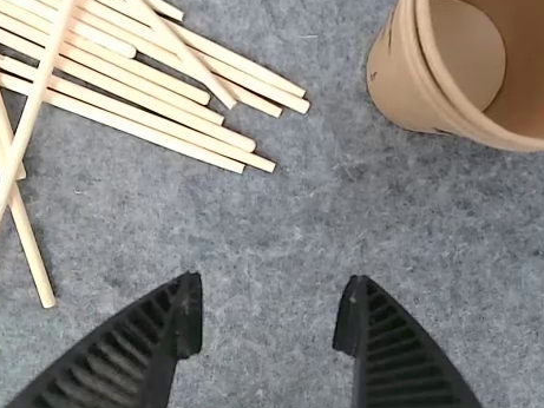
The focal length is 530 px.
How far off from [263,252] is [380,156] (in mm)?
67

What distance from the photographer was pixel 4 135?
21.9 cm

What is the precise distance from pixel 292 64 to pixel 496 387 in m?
0.173

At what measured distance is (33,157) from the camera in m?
0.229

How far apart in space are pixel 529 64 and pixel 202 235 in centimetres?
14.7

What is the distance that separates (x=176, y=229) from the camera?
235 mm

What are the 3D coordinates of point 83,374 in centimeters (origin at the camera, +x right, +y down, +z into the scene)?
(-3.3, 3.0, 9.3)

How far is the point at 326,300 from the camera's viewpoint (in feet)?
0.791

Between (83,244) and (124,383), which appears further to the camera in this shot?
(83,244)

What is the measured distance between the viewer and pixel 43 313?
0.766 feet

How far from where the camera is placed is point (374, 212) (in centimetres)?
24.0

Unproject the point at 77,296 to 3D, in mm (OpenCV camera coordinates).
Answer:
(-87, 41, 234)

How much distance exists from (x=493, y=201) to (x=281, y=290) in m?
0.103

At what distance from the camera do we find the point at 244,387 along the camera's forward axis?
0.788 feet

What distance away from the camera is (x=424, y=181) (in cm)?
24.1

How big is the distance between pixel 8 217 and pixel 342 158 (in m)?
0.150

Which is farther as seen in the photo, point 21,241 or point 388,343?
point 21,241

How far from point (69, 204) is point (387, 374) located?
17.6 centimetres

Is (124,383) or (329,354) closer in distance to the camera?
(124,383)

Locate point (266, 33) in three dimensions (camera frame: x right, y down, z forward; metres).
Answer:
(-0.003, -0.074, 0.232)

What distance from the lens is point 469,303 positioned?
246 millimetres
